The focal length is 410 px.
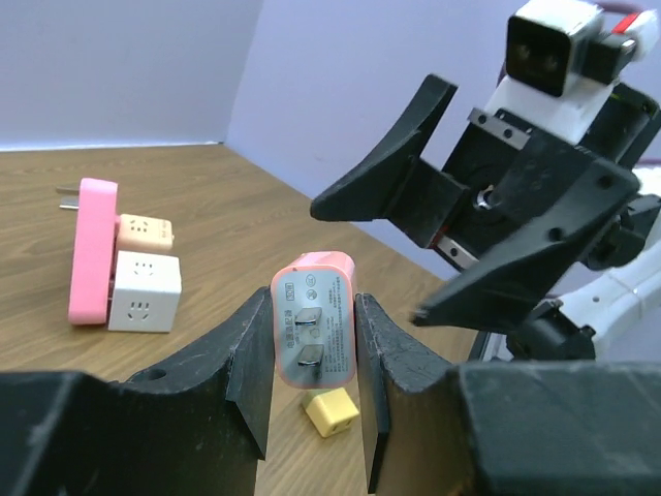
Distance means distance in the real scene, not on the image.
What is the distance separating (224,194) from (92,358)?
0.430 meters

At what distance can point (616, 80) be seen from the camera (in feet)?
0.681

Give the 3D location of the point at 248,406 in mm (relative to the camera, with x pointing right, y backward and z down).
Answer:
(-21, -99, 37)

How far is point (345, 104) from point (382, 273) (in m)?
0.368

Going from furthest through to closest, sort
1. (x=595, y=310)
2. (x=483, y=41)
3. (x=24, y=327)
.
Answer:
(x=483, y=41), (x=595, y=310), (x=24, y=327)

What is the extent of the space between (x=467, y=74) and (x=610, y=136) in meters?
0.528

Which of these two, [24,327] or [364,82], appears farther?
[364,82]

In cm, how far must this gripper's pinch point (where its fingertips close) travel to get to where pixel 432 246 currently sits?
14.1

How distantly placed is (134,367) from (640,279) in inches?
20.46

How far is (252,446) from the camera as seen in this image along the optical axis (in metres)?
0.104

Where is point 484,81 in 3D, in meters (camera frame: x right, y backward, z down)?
(0.267, -0.707, -0.305)

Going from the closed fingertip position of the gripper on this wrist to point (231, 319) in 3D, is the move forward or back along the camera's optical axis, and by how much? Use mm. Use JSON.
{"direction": "back", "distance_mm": 39}

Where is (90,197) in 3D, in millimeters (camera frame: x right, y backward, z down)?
(-221, -364, -51)

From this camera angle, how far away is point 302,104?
883mm

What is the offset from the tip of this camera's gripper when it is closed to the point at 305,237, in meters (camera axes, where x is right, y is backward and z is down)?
(-0.044, -0.571, -0.046)

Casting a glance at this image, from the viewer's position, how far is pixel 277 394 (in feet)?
1.333

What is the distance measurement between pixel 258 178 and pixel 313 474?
646 millimetres

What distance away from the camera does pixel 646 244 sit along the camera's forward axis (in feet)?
1.065

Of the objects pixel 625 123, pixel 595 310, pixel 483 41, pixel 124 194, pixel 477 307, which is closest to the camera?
pixel 477 307

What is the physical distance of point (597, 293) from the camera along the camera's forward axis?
0.442 metres

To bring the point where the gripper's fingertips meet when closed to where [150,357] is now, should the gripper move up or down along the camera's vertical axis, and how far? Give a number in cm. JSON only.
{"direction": "down", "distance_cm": 8.2}

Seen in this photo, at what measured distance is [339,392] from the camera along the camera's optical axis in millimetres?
403

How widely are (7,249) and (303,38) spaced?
2.202 feet

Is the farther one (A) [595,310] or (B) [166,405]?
(A) [595,310]

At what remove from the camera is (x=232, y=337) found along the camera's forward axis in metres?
0.097

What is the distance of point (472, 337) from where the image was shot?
0.656m
